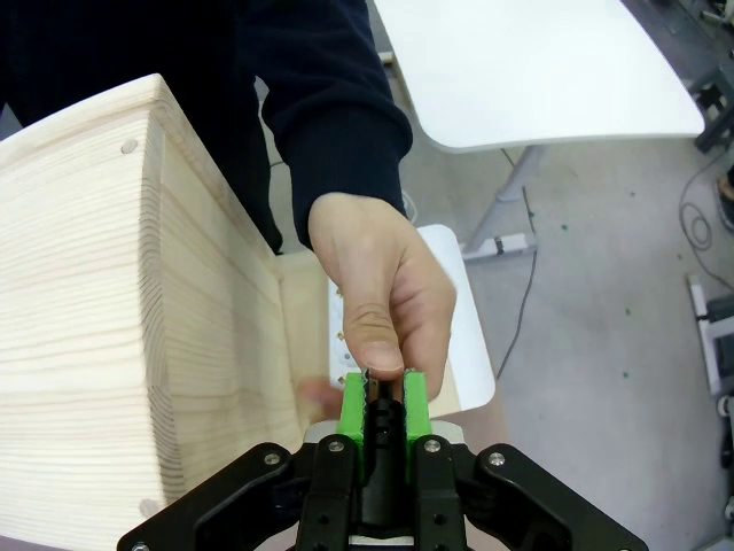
- Depth to point x=621, y=245, please. Give it in feet. Round it.
= 5
- Q: distance between point x=493, y=37 and point x=684, y=294 in feet? Round it.
= 5
- Could you check if point x=493, y=37 is closer to the camera than 0.93 ft? Yes or no?
= no
- How far back from the lens is point x=577, y=253 in feet? Round it.
= 5
- the depth at point x=593, y=211 in feet? Round it.
= 5
- Of the two, point x=202, y=332 and point x=684, y=294, which is closest to the camera?
= point x=202, y=332
- How far is point x=577, y=253 from point x=210, y=502 in feet? Round it.
= 5
- Distance from point x=621, y=245 to point x=202, y=332 in feet? Round it.
= 6
